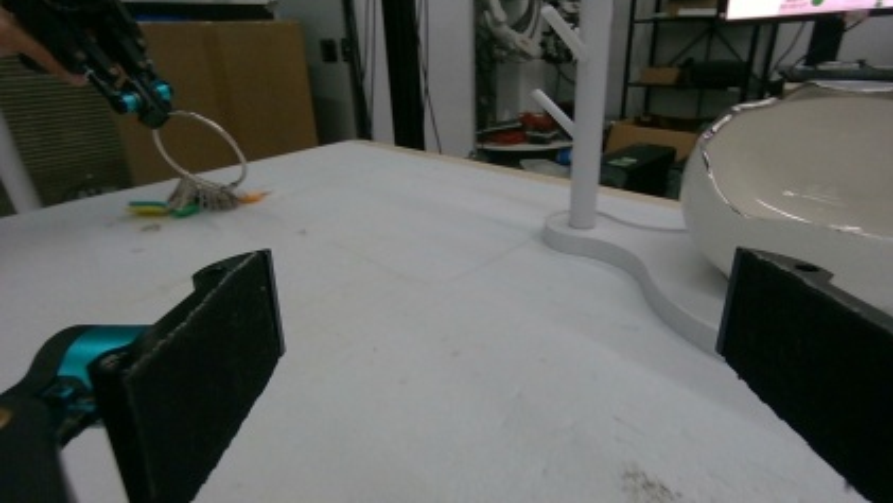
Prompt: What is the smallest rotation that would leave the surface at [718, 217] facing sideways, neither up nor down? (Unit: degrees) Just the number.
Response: 14

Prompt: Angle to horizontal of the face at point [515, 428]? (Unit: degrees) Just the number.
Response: 0

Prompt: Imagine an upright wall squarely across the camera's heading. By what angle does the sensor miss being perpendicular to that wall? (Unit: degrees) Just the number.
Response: 64

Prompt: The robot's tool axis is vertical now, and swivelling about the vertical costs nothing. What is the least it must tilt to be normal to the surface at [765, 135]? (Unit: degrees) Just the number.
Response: 88

